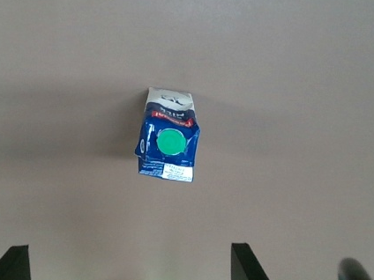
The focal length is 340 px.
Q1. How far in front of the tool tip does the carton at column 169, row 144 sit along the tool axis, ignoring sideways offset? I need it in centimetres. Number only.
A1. 25.1

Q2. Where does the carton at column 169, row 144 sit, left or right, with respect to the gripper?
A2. right

